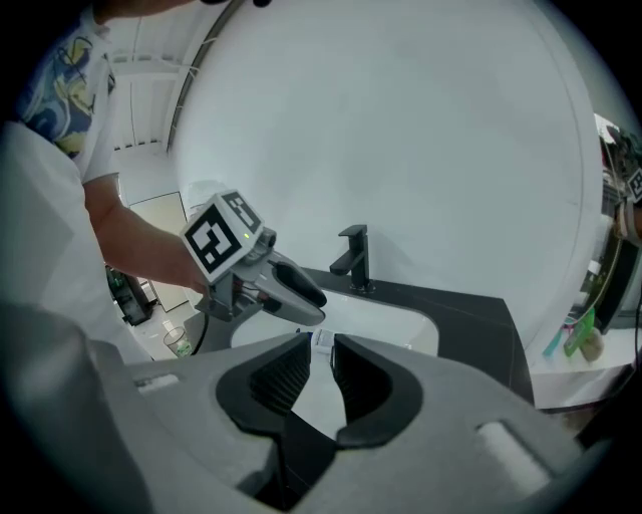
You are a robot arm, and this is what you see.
Depth reading at the spot at pixel column 271, row 298 (mm)? Reply in plain English. The distance between the lens and the spot at pixel column 271, row 298 is 164 mm.
What's the z-distance of the spot at pixel column 249, row 374 from the camera (mm)? Reply in plain English. The range from the camera to the spot at pixel column 249, row 374 is 51 mm.
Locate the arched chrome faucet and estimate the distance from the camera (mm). I don't see any arched chrome faucet in this image.
